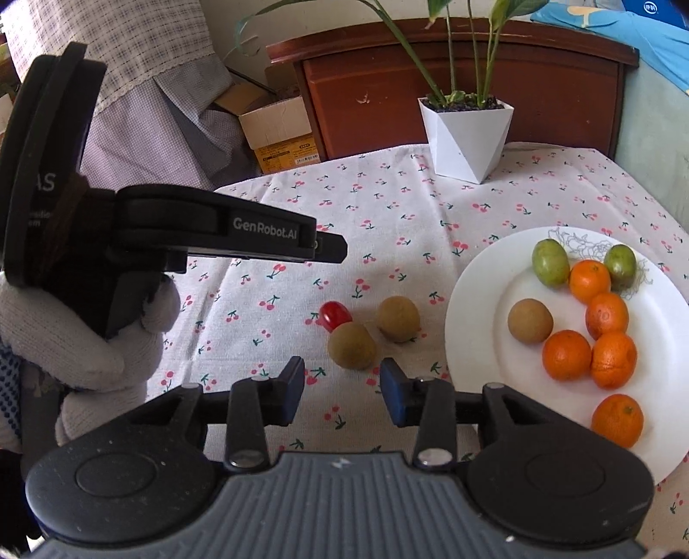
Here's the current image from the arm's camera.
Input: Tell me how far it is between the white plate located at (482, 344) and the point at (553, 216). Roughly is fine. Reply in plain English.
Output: The white plate located at (482, 344) and the point at (553, 216) are 0.17 m apart.
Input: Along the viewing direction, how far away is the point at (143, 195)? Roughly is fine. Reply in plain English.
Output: In camera coordinates, the point at (143, 195) has a depth of 0.08 m.
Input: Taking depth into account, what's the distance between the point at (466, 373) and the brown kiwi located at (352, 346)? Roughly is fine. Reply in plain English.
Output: The Euclidean distance from the point at (466, 373) to the brown kiwi located at (352, 346) measures 0.07 m.
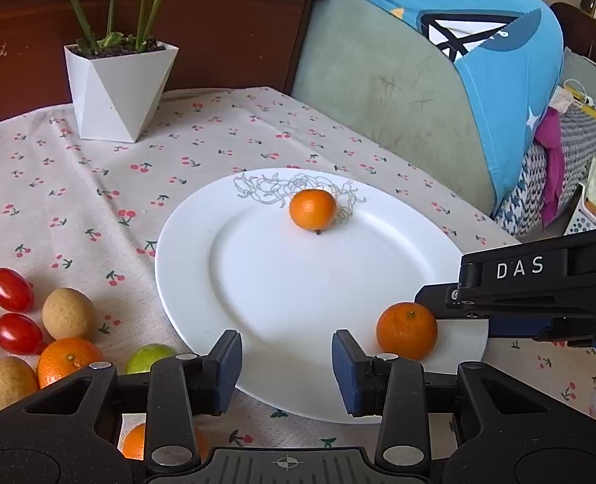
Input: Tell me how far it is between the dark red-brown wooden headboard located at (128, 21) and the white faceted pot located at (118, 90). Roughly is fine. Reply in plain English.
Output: The dark red-brown wooden headboard located at (128, 21) and the white faceted pot located at (118, 90) are 0.11 m apart.
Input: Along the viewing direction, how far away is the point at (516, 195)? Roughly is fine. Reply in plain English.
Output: In camera coordinates, the point at (516, 195) has a depth of 0.44 m.
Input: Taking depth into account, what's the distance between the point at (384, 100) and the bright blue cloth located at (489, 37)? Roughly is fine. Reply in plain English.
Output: The Euclidean distance from the point at (384, 100) to the bright blue cloth located at (489, 37) measures 0.16 m.
